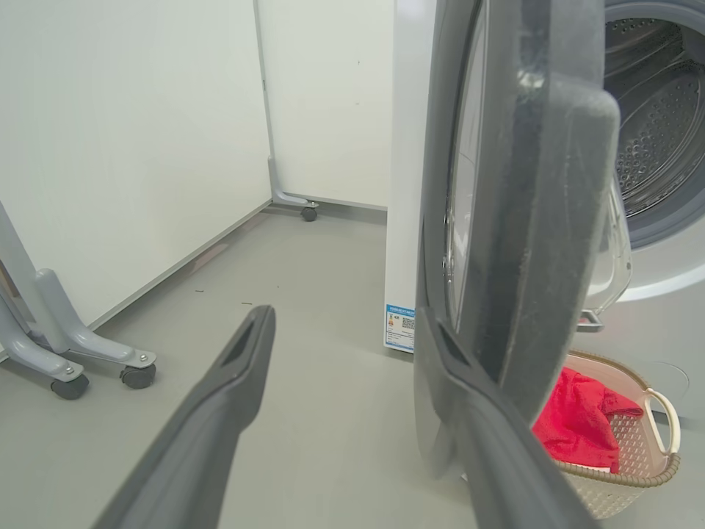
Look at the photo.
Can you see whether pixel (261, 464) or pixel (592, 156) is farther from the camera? Pixel (261, 464)
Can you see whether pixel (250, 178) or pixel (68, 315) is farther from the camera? Pixel (250, 178)
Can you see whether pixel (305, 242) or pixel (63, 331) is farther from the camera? Pixel (305, 242)
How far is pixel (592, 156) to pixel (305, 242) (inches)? ~46.3 inches
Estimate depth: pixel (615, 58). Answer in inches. ~23.6 inches
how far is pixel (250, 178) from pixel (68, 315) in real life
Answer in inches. ~28.2 inches
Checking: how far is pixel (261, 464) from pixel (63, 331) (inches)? ~20.0 inches
